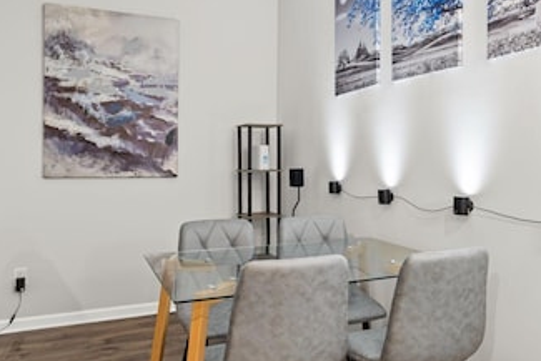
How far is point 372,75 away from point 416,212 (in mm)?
951

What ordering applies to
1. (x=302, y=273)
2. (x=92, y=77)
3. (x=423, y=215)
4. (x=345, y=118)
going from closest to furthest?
1. (x=302, y=273)
2. (x=423, y=215)
3. (x=345, y=118)
4. (x=92, y=77)

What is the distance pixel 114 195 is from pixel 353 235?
2.07 m

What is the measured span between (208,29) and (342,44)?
1.52 metres

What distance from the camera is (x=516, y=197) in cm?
207

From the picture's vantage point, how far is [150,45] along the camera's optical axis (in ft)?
14.1

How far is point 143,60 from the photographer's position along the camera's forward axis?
4.27 metres

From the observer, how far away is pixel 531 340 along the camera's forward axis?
6.60 ft

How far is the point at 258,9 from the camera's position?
15.3 ft

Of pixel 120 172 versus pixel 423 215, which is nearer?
pixel 423 215

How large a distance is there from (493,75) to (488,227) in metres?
0.70

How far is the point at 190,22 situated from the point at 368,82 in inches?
78.7

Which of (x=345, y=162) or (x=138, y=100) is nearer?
(x=345, y=162)

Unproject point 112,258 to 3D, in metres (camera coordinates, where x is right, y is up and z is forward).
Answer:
(-1.30, -0.64, 4.28)

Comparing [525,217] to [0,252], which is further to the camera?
[0,252]

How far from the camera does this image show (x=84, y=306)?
420 centimetres

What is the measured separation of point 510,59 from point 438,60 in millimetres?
461

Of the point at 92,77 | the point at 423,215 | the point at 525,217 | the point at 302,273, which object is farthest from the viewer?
the point at 92,77

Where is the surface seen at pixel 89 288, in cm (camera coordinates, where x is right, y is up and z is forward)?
(-146, -87, 421)

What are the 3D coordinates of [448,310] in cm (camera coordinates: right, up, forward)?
(68, -49, 185)

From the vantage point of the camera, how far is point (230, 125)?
4597 millimetres

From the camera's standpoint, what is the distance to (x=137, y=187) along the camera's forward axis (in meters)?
4.32

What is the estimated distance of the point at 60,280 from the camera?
4.14 m
